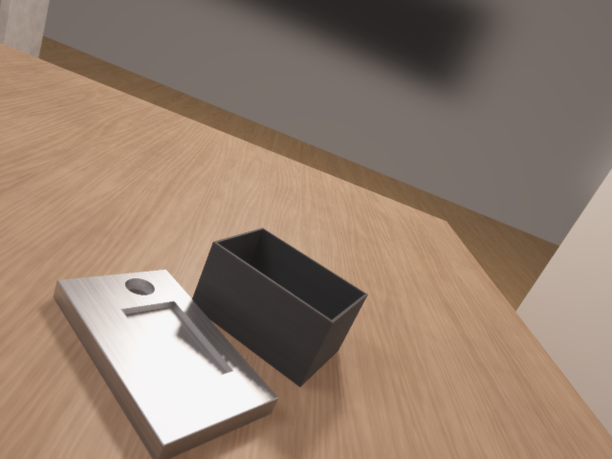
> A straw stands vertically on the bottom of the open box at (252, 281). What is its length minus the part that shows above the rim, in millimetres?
Approx. 48mm
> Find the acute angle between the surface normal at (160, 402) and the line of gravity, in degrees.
Approx. 0 deg
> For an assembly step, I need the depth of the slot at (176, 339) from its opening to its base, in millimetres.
Approx. 5mm
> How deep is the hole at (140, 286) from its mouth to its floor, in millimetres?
Approx. 9mm
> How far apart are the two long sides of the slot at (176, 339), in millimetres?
Approx. 35mm
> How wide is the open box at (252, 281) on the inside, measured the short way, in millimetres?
Approx. 55mm
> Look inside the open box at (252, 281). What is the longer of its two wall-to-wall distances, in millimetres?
Approx. 88mm
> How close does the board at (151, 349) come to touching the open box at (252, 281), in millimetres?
Approx. 8mm
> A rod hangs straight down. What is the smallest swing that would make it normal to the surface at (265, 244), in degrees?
Approx. 90 deg
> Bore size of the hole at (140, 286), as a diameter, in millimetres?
Approx. 18mm
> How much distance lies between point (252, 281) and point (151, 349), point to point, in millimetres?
Approx. 69mm
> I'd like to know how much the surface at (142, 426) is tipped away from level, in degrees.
Approx. 90 deg
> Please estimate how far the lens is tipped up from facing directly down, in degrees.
Approx. 70 deg
